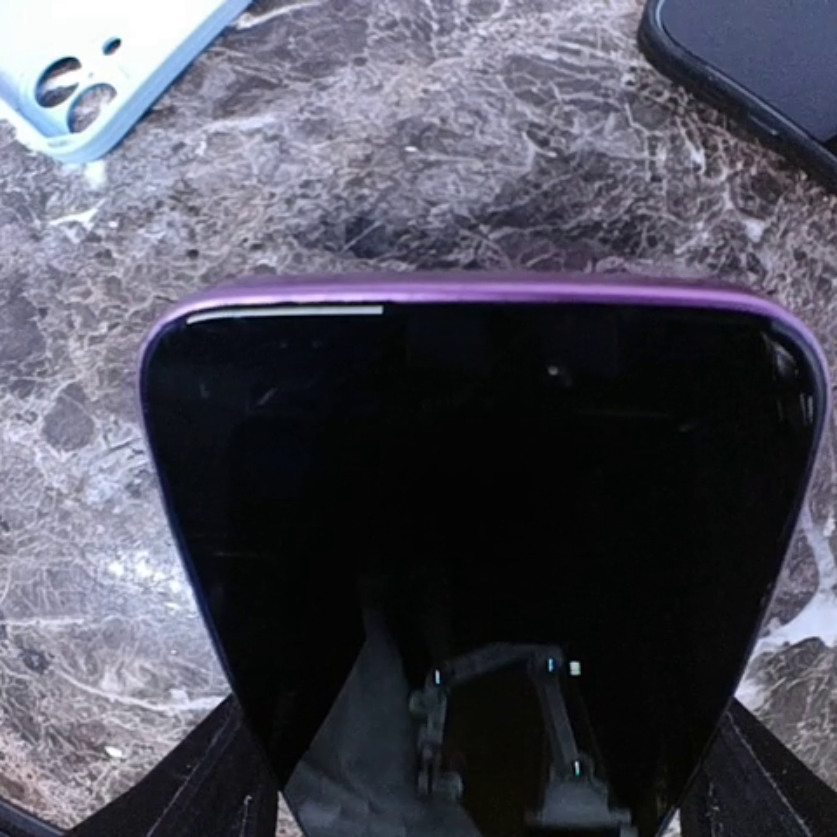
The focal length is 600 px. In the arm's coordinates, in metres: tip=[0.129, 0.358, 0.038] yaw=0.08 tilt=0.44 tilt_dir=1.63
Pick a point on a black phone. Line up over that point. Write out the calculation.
Black phone: pixel (830, 82)
Where the gripper would land: (478, 723)
Gap right in the picture: about 0.087 m
Gap up in the picture: about 0.133 m
Picture right, in the arm's axes = (cos(yaw), sin(yaw)) = (cos(0.08), sin(0.08)) = (0.997, 0.080)
Picture up, in the arm's axes = (-sin(yaw), cos(yaw)) = (-0.080, 0.997)
Move = gap right * picture right + gap up * picture up = 0.087 * (0.997, 0.080) + 0.133 * (-0.080, 0.997) = (0.076, 0.140) m
New position = tip + move = (0.129, 0.358) + (0.076, 0.140) = (0.205, 0.498) m
Length of the move = sqrt(0.076^2 + 0.140^2) = 0.159 m
Lined up before the move (within 0.02 m)? 0.159 >= 0.02, so no
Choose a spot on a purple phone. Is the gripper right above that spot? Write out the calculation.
Purple phone: pixel (482, 513)
Where the gripper would land: (478, 723)
Gap right in the picture: about 0.000 m
Gap up in the picture: about 0.043 m
Picture right, in the arm's axes = (cos(yaw), sin(yaw)) = (cos(0.08), sin(0.08)) = (0.997, 0.080)
Picture up, in the arm's axes = (-sin(yaw), cos(yaw)) = (-0.080, 0.997)
Move = gap right * picture right + gap up * picture up = 0.000 * (0.997, 0.080) + 0.043 * (-0.080, 0.997) = (-0.003, 0.043) m
New position = tip + move = (0.129, 0.358) + (-0.003, 0.043) = (0.126, 0.401) m
Length of the move = sqrt((-0.003)^2 + 0.043^2) = 0.043 m
Lined up (within 0.02 m)? 0.043 >= 0.02, so no
